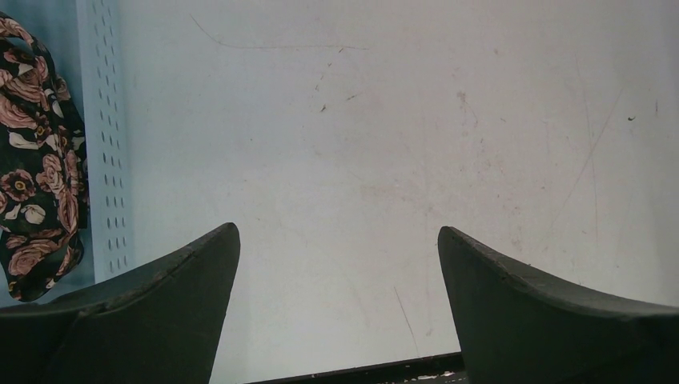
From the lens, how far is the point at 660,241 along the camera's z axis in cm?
42.6

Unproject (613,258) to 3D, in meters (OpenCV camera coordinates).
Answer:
(0.324, 0.078, 0.407)

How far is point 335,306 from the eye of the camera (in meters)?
0.323

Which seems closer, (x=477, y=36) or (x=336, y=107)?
(x=336, y=107)

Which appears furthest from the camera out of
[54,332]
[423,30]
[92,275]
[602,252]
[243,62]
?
[602,252]

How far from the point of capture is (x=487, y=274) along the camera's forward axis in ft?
0.325

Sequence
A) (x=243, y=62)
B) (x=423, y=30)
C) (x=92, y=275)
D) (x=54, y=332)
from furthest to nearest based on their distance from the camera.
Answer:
(x=423, y=30)
(x=243, y=62)
(x=92, y=275)
(x=54, y=332)

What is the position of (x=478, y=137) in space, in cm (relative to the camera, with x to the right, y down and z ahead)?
(14.7, -6.0, 36.9)

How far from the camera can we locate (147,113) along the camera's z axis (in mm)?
291

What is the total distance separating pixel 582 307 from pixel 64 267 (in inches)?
11.74

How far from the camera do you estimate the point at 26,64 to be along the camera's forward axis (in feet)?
0.768

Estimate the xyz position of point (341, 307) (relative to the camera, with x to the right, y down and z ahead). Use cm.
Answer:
(0.0, 10.8, 32.4)

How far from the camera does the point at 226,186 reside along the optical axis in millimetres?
304

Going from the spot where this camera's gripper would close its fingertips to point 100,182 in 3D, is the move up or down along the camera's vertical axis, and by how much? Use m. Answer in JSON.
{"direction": "up", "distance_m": 0.025}

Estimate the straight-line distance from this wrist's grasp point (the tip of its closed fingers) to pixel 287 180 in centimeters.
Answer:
17.7

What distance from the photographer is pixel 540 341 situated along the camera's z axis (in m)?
0.073

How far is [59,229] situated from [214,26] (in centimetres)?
20.7

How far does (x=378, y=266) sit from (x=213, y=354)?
9.04 inches

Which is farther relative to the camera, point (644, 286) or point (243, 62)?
point (644, 286)

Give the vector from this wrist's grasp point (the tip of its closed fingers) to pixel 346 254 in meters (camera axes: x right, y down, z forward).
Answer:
(0.007, 0.041, 0.178)

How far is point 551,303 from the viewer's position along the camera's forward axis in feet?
0.228

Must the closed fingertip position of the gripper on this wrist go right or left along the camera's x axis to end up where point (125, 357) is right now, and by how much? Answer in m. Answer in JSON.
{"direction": "left", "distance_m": 0.043}

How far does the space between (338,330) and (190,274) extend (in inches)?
9.75

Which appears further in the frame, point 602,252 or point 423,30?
point 602,252

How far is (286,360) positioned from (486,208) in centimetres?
25.2

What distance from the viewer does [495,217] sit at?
1.213ft

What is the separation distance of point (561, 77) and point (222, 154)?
1.281 ft
